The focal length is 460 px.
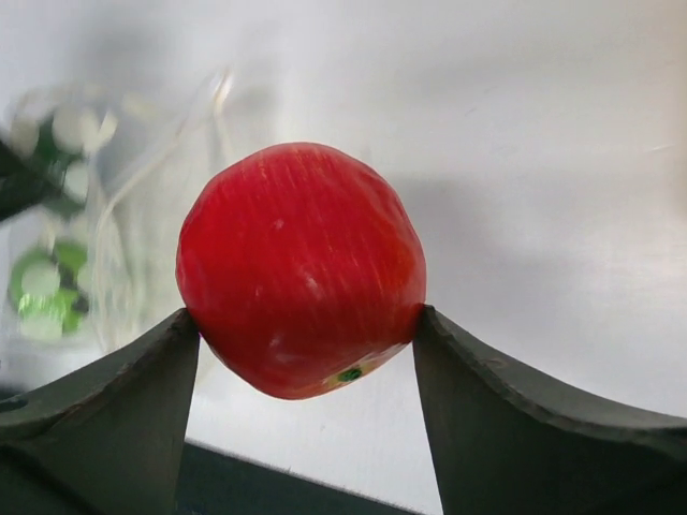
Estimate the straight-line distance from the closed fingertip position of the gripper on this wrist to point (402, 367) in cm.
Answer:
17.5

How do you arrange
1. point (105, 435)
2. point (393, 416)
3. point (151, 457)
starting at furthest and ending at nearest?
point (393, 416), point (151, 457), point (105, 435)

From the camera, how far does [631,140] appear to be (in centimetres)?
25.8

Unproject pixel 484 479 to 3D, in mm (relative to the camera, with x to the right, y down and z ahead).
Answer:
(27, 42, 90)

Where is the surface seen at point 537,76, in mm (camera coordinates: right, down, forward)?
(110, -104, 275)

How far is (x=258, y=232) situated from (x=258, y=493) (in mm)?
310

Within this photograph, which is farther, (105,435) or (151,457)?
(151,457)

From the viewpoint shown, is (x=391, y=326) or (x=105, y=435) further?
(x=391, y=326)

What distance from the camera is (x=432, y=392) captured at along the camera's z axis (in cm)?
12.6

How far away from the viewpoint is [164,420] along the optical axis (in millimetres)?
106

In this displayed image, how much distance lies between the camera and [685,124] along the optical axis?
0.818 feet

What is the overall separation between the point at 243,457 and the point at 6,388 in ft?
1.01

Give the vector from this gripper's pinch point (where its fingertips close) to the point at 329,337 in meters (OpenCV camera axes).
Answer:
(0.010, 0.002, -0.033)

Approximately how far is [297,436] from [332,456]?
0.097ft

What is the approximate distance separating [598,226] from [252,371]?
221 mm

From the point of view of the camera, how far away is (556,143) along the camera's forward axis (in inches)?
10.68

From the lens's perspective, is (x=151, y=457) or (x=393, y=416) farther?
(x=393, y=416)

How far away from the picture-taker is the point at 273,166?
12.4 cm

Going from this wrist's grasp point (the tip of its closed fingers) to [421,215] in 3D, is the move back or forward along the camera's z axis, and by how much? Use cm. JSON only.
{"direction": "forward", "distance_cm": 15.2}

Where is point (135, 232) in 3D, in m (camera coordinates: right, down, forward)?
(-0.184, -0.023, 0.393)

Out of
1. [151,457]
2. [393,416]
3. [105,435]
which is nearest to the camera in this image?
[105,435]

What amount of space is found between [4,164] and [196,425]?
0.791 ft

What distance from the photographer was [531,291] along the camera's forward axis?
0.908ft

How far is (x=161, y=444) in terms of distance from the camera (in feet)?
0.34

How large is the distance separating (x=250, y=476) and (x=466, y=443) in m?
0.31

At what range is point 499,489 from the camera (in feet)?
0.27

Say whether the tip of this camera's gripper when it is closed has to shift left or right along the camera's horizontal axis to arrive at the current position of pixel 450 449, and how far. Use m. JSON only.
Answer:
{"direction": "right", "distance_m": 0.039}
